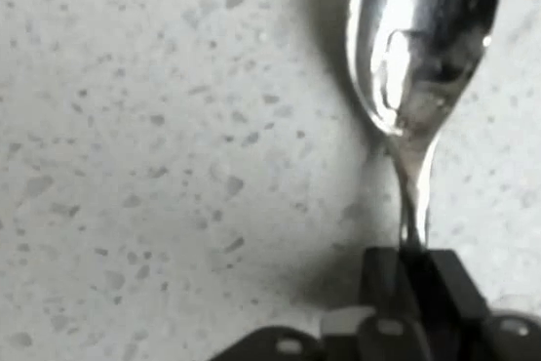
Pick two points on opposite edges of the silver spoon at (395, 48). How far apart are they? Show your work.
Real size ≈ 3.0 cm
Edges: (346, 31), (472, 75)
Apparent size = √((472 - 346)² + (75 - 31)²) = 133 px
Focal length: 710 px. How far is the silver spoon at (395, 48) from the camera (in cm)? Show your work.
Distance = focal length · real size / apparent size = 710 · 3.0 / 133 = 16.0 cm
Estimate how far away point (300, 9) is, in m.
0.154
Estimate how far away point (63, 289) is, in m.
0.156
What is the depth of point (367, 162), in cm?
16.5
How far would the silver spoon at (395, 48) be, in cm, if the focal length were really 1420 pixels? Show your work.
Distance = focal length · real size / apparent size = 1420 · 3.0 / 133 = 32.0 cm
